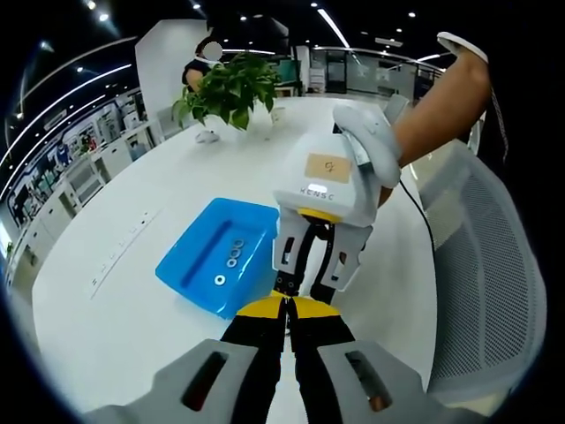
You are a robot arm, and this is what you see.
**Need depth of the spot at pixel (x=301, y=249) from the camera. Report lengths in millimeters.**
I'd estimate 172 mm.

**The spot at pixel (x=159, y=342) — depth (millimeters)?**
The depth is 164 mm.

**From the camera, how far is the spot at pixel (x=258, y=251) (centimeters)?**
23.2 cm or so.

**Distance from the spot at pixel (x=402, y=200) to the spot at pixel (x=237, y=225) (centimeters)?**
Around 33.8 cm, point to point.

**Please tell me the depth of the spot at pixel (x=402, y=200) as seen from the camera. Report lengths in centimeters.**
That's 34.5 cm.

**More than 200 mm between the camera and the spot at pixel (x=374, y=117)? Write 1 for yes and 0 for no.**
0

